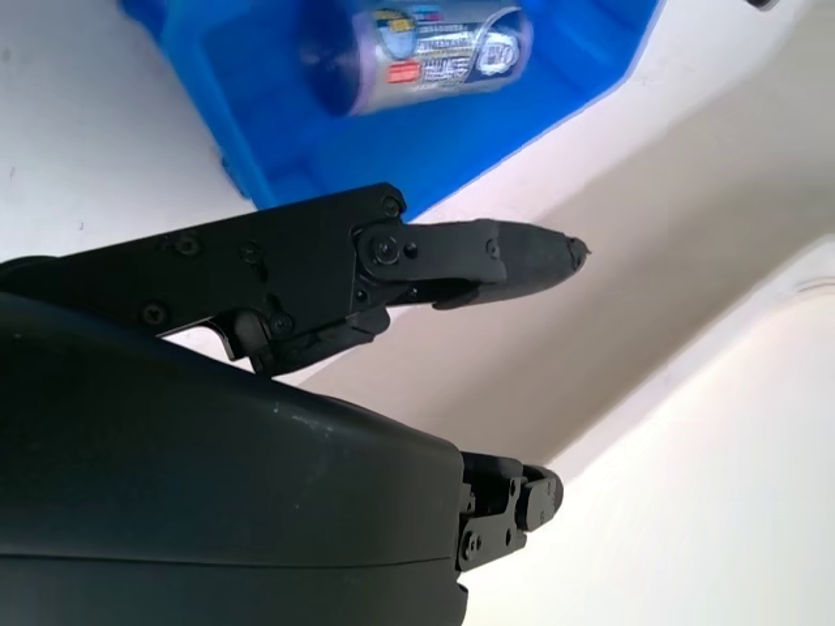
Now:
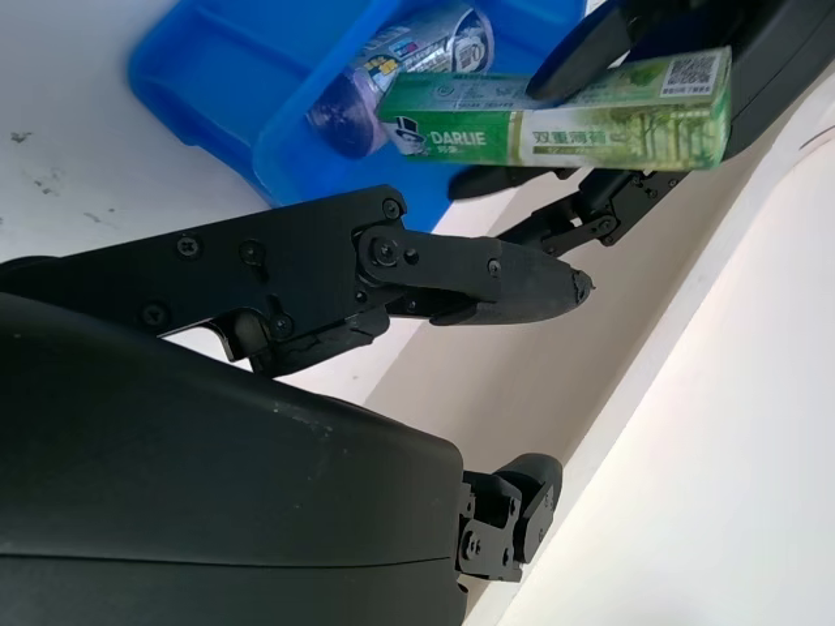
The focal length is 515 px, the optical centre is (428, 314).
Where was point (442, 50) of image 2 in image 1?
[470, 34]
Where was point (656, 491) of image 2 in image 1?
[556, 586]
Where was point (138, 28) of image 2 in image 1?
out of view
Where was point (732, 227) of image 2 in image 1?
[713, 343]
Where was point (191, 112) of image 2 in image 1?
out of view
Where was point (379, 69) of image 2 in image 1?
[389, 23]
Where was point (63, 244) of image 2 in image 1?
out of view
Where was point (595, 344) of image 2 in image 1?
[543, 416]
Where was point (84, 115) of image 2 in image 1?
out of view
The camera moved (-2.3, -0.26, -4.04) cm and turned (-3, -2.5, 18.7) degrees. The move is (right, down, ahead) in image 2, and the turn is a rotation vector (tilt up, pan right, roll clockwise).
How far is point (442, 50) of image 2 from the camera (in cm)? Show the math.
In image 1: (470, 34)
Lens distortion: small
With the camera's turn undone = (470, 34) rotated by (3, 2.5, -18.7) degrees = (394, -4)
Shift in y = -4 − 50 = -54 px
Pixels from centre = -4 − 314 = -318 px
Depth = (focal length × move down − pixels from centre × move ahead) / shift = (515 × (-0.26) − (-318) × (-4.04)) / (-54) = (-133.9 − 1284.72) / (-54) = -1418.62 / (-54) = 26.3 cm
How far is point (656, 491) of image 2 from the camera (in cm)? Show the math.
In image 1: (556, 586)
Lens distortion: small
With the camera's turn undone = (556, 586) rotated by (3, 2.5, -18.7) degrees = (652, 499)
Shift in y = 499 − 491 = 8 px, too small to triangulate
Estimated depth ≈ 67.5 cm
